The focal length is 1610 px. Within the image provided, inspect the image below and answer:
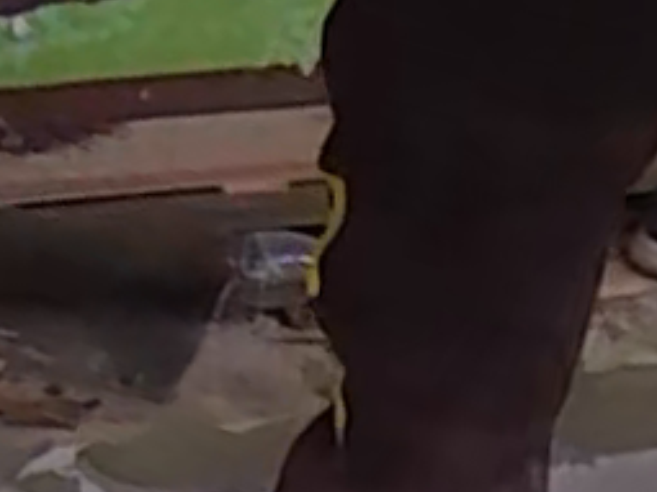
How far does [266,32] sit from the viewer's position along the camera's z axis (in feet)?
4.973

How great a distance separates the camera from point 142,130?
1471 mm

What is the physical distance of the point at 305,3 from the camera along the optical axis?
1.514m

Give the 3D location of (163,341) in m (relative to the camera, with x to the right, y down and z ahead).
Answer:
(-0.134, 0.078, 1.302)

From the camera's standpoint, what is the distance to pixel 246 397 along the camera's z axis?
1.280 m

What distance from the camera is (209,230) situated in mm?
1358

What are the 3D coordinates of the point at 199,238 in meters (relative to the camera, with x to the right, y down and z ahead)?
(-0.109, -0.007, 1.356)

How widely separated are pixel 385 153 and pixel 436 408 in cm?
7.4

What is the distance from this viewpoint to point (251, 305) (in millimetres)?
1331

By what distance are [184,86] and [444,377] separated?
42.05 inches

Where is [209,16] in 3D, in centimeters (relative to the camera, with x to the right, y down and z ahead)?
(-11.2, -21.5, 151.2)

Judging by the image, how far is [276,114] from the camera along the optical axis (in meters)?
1.473

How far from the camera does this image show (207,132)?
1.474 metres

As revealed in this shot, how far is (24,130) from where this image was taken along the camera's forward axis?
1489 mm
